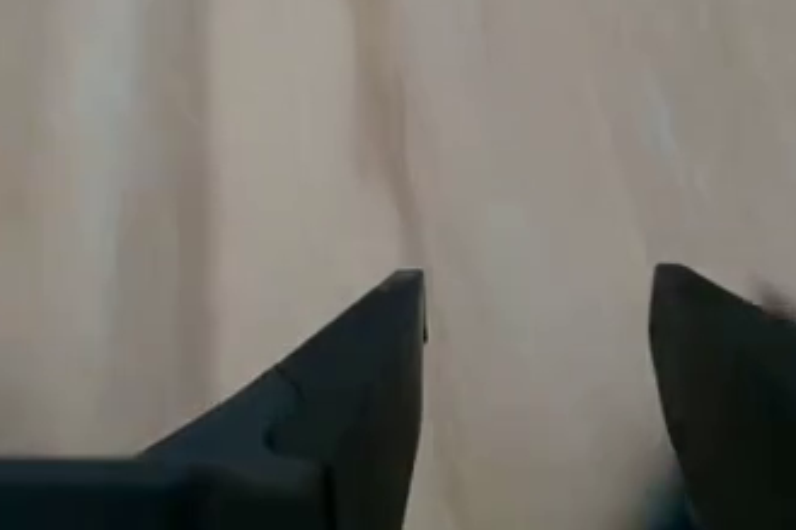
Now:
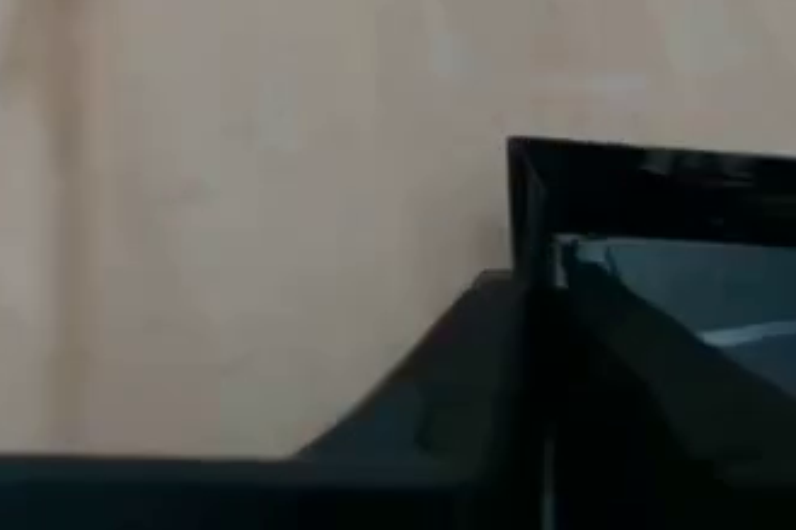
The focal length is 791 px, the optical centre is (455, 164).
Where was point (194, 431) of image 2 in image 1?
[524, 400]
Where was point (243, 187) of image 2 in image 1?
[535, 230]
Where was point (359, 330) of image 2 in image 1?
[630, 328]
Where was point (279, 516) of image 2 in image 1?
on the gripper
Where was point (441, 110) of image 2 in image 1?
[673, 164]
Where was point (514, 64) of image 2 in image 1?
[725, 125]
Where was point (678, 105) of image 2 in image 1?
out of view
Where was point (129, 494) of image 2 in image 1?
on the gripper
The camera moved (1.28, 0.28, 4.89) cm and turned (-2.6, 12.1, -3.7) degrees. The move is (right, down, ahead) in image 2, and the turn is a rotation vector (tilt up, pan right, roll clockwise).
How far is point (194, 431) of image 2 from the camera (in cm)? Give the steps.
In image 1: (524, 400)
Lens distortion: small
Without the rotation = (524, 400) rotated by (2.6, -12.1, 3.7) degrees = (342, 361)
Disparity in x = 342 − 194 = 148 px
Pixels from centre = 342 − 455 = -113 px
Depth = (focal length × move right − pixels from centre × move ahead) ÷ disparity = (791 × 1.28 − (-113) × 4.89) ÷ 148 = (1012.48 − (-552.57)) ÷ 148 = 1565.05 ÷ 148 = 10.6 cm
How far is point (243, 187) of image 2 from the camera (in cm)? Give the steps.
In image 1: (535, 230)
Lens distortion: small
Without the rotation = (535, 230) rotated by (2.6, -12.1, 3.7) degrees = (364, 194)
Disparity in x = 364 − 243 = 121 px
Pixels from centre = 364 − 455 = -91 px
Depth = (focal length × move right − pixels from centre × move ahead) ÷ disparity = (791 × 1.28 − (-91) × 4.89) ÷ 121 = (1012.48 − (-444.99)) ÷ 121 = 1457.47 ÷ 121 = 12.0 cm
